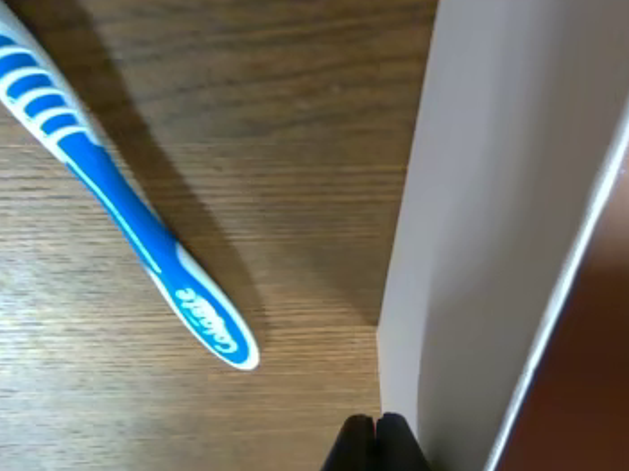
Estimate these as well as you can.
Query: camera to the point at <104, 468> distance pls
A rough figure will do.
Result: 9in from the camera.
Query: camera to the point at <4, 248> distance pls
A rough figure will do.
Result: 7in from the camera.
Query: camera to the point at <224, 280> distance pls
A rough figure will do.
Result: 7in from the camera.
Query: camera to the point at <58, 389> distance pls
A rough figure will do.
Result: 8in from the camera.
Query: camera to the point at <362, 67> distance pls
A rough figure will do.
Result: 5in from the camera.
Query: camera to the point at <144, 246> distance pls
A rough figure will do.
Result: 6in from the camera.
